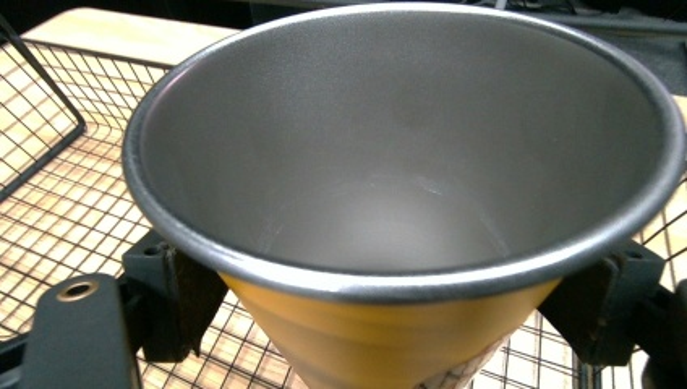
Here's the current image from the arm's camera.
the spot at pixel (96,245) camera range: 213 mm
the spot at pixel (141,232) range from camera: 216 mm
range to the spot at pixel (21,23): 923 mm
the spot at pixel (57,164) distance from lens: 261 mm
